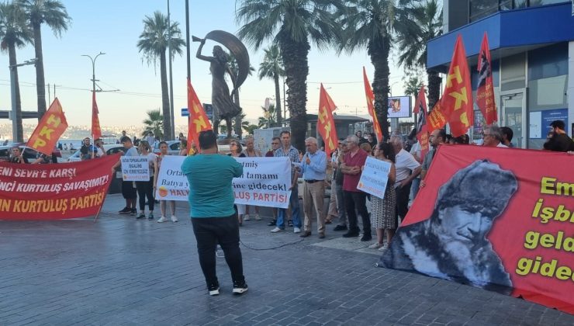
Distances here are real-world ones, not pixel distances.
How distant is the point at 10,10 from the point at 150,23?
462 inches

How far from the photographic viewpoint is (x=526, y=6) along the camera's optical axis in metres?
15.1

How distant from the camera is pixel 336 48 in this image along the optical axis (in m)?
23.7

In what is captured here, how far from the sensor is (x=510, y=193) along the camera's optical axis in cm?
505

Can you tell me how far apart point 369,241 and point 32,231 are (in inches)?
258

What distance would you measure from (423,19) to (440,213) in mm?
22329

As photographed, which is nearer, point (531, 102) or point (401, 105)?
point (531, 102)

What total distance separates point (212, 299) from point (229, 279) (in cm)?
81

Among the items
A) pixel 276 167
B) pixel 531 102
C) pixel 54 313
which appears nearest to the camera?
pixel 54 313

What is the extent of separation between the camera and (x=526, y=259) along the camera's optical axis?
4.79 m

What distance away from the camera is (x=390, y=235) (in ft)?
24.4

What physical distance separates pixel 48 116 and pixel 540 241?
10580 mm

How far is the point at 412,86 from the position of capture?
52531 millimetres

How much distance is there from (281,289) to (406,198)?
114 inches

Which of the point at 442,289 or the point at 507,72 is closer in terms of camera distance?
the point at 442,289

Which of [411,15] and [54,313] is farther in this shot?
[411,15]

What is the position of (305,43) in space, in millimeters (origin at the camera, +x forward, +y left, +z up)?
(21828, -787, 5175)

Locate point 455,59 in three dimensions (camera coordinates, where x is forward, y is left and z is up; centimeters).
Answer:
(727, -243, 149)

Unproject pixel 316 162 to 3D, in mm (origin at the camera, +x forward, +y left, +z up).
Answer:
(8570, -493, 7)

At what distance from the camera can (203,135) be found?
5441 mm

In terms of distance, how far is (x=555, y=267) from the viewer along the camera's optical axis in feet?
15.0

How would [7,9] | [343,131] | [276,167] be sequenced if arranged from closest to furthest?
1. [276,167]
2. [7,9]
3. [343,131]

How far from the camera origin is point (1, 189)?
435 inches
